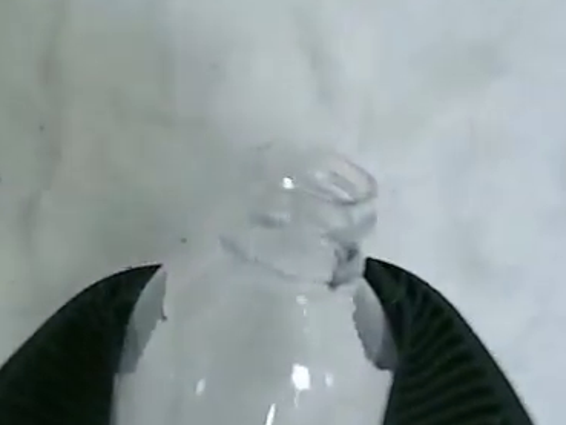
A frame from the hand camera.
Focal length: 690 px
Question: From this vantage point, how far off is pixel (453, 310) (centimetres)? Round it.
Answer: 12

Question: Is pixel (183, 318) more than 6.8 centimetres from where the picture was taken? Reply YES or NO.
Answer: YES.

Question: What's the camera depth reading for pixel (453, 224) (centimetres)? Round it.
Answer: 16

